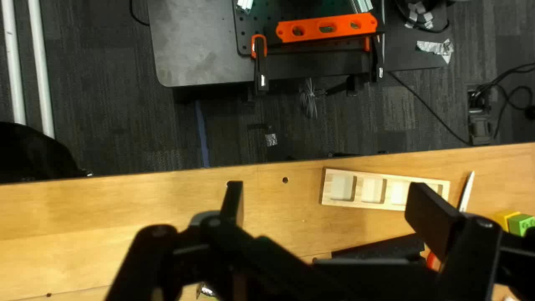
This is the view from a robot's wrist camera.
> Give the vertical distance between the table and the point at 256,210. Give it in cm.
0.0
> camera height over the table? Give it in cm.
43.1
